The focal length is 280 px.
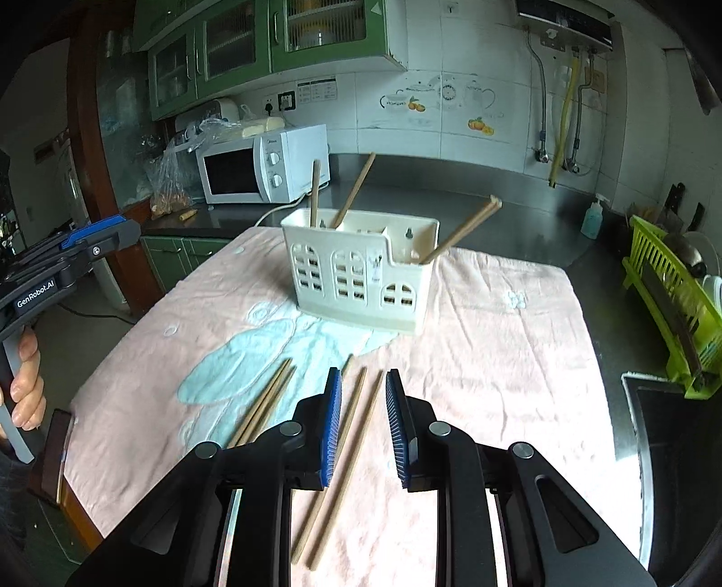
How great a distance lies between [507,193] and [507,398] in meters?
0.90

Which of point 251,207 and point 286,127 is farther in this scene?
point 286,127

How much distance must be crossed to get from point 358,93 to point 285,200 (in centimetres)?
53.1

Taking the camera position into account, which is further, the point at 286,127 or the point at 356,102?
the point at 286,127

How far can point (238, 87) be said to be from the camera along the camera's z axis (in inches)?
28.51

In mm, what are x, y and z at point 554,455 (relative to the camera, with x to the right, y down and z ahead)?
(215, 164, 219)

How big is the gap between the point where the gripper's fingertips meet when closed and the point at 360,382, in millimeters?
196

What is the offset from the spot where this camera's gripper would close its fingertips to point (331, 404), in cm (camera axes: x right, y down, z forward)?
(-1.1, -0.2, -3.5)

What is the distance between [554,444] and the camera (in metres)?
0.23

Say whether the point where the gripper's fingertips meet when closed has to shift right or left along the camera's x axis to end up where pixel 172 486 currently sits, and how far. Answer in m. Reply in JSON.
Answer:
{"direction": "left", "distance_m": 0.051}

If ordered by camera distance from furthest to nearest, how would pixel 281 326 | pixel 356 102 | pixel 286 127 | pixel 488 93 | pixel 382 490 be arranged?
pixel 286 127 → pixel 356 102 → pixel 488 93 → pixel 281 326 → pixel 382 490

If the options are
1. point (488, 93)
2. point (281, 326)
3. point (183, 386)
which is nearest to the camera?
point (183, 386)

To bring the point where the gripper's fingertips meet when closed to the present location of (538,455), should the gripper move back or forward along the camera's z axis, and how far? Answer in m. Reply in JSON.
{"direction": "back", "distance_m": 0.069}

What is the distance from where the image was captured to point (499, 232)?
26.61 inches

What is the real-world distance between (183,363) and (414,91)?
1081mm

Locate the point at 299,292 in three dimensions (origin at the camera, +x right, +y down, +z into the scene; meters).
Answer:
(-0.090, -0.021, 0.405)

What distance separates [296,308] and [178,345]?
205 mm

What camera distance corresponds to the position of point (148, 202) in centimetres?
98.4

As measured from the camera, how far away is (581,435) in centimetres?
22.6

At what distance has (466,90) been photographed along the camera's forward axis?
716 mm

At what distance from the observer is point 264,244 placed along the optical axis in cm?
61.4

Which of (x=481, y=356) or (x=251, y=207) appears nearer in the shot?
(x=481, y=356)

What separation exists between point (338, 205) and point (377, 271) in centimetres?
59.5

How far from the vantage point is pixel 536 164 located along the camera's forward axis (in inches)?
30.97

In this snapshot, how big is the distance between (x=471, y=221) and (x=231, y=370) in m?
0.34

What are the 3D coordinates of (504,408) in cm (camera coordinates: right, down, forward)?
(16.7, 11.7, 27.5)

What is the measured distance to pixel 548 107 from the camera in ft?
2.04
